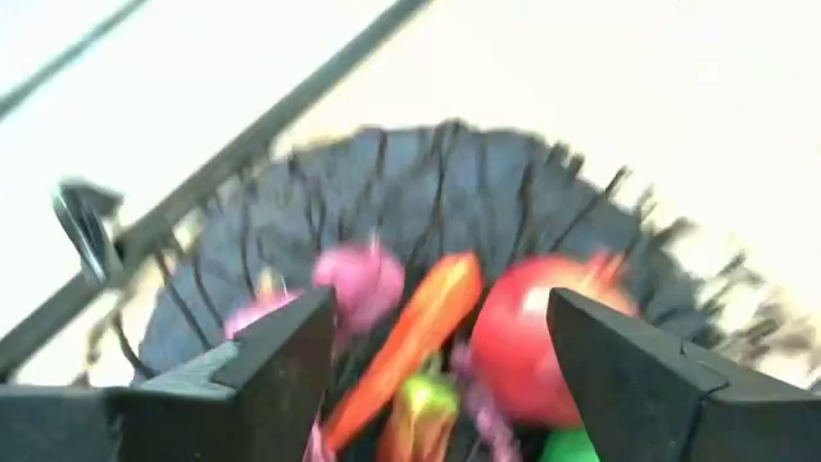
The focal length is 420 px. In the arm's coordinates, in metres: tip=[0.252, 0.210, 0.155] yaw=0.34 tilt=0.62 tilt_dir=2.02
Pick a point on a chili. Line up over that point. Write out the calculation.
Chili: pixel (412, 335)
Going straight down, the gripper lands at: (450, 326)
Gap right in the picture ≈ -0.019 m
Gap up in the picture ≈ -0.005 m
Picture right, in the arm's axes = (cos(yaw), sin(yaw)) = (cos(0.34), sin(0.34)) = (0.943, 0.333)
Picture up, in the arm's axes = (-sin(yaw), cos(yaw)) = (-0.333, 0.943)
Move = gap right × picture right + gap up × picture up = -0.019 × (0.943, 0.333) + (-0.005) × (-0.333, 0.943) = (-0.016, -0.011) m
Goal = tip + move = (0.252, 0.210) + (-0.016, -0.011) = (0.236, 0.199) m
Distance to move = √((-0.016)² + (-0.011)²) = 0.019 m
Lined up before the move (within 0.02 m)? 0.019 < 0.02, so yes
